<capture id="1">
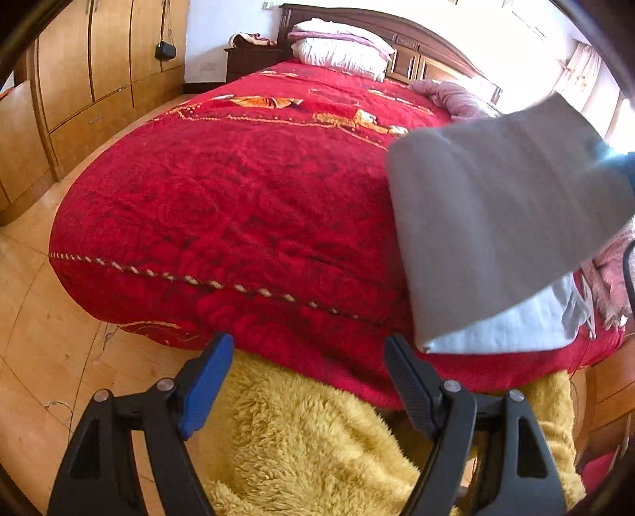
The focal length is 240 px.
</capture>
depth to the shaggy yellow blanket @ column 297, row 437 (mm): 115
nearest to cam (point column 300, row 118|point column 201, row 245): point column 201, row 245
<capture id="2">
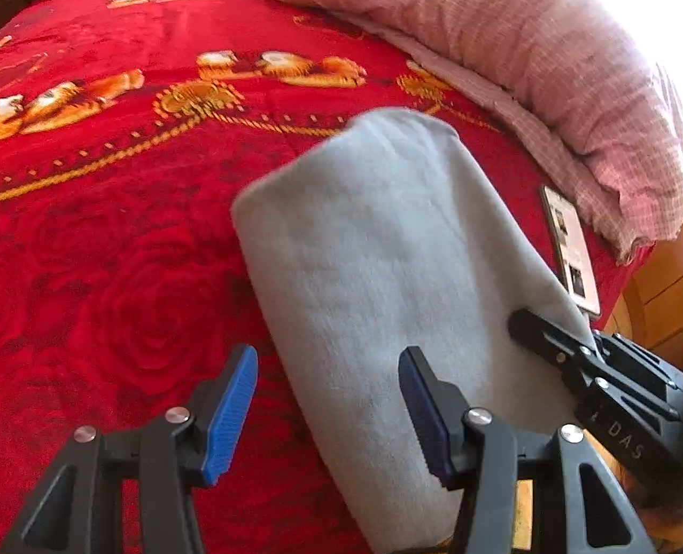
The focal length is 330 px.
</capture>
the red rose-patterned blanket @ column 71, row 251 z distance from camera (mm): 143
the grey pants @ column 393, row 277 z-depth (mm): 148
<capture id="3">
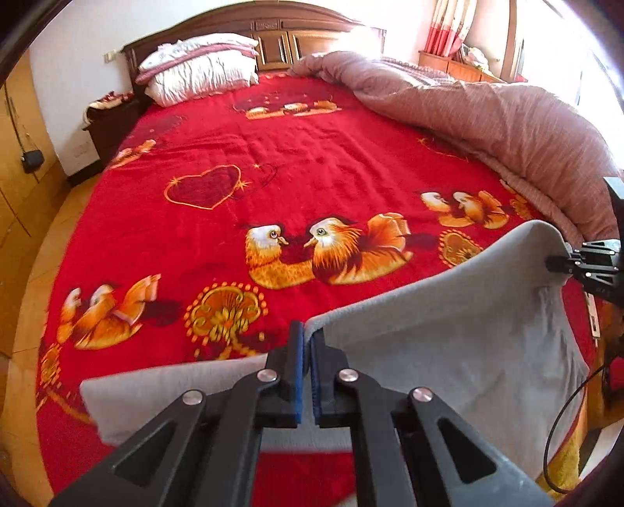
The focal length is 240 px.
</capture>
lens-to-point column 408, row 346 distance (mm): 180
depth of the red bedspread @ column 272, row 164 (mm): 395
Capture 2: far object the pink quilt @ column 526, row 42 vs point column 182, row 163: pink quilt @ column 526, row 42
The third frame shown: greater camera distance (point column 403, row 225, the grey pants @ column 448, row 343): point column 403, row 225
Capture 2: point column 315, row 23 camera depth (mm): 465
